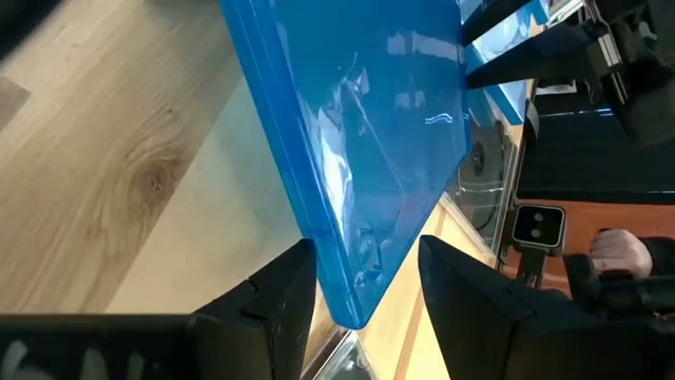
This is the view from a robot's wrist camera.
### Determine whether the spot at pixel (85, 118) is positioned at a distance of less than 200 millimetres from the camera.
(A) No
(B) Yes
B

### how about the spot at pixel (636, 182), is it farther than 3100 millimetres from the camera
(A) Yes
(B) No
B

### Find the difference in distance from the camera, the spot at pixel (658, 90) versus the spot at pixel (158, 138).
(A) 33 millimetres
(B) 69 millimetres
B

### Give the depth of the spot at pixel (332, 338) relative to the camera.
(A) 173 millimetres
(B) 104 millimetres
A

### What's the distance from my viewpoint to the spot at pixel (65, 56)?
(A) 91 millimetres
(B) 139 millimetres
A

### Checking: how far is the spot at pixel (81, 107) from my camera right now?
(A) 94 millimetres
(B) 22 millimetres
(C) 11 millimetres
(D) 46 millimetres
A

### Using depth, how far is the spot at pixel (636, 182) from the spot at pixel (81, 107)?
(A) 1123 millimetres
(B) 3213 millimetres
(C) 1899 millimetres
C

